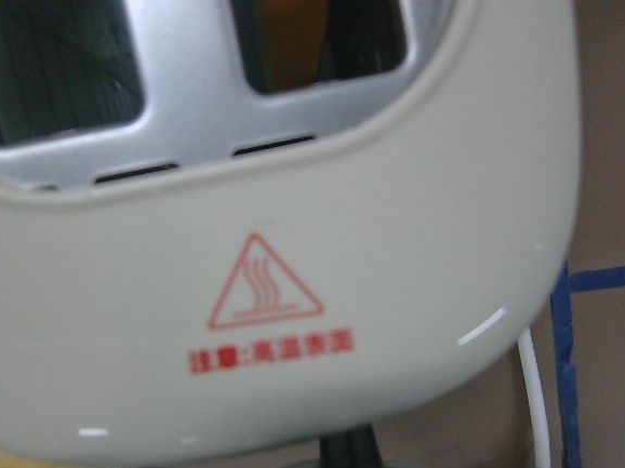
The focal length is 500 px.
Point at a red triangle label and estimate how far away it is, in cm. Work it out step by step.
Pixel: (264, 292)
Endpoints: (254, 233), (266, 322)
Size in pixels = sqrt((266 - 254)**2 + (322 - 233)**2) = 90 px
True size ~ 1.4 cm
Depth = focal length * true size / size in pixels = 500 * 1.4 / 90 = 7.8 cm
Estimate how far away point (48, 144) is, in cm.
7.7
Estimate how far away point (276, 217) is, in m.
0.076
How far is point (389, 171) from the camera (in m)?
0.076
